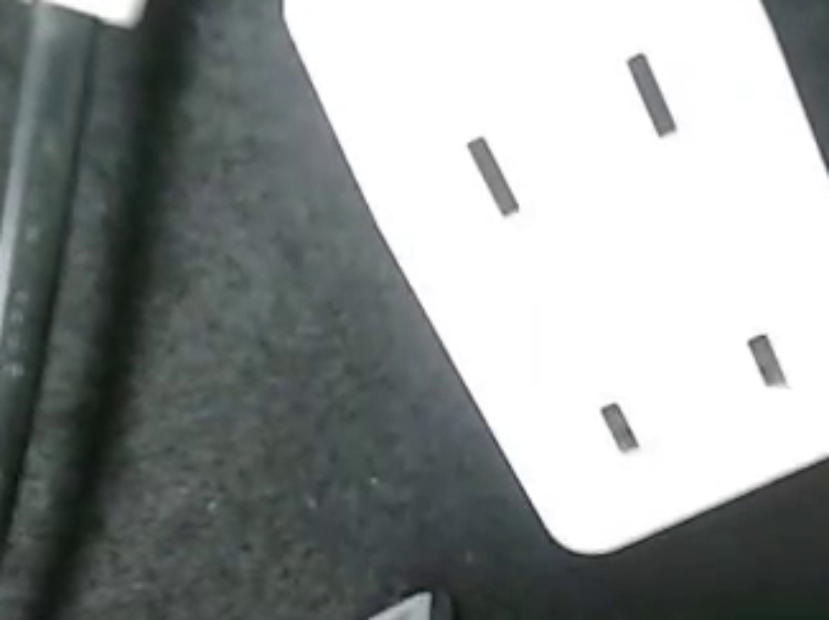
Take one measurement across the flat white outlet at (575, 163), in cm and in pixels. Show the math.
Physical size: about 3.0 cm
Endpoints: (389, 248), (787, 68)
Apparent size = sqrt((787 - 389)^2 + (248 - 68)^2) = 437 px
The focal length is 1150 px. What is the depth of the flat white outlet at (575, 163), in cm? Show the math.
Depth = focal length * physical size / apparent size = 1150 * 3.0 / 437 = 7.9 cm
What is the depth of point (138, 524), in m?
0.112
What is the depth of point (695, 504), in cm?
9.0
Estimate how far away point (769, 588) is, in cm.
11.4
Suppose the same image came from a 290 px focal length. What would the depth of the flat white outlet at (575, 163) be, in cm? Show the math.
Depth = focal length * physical size / apparent size = 290 * 3.0 / 437 = 2.0 cm
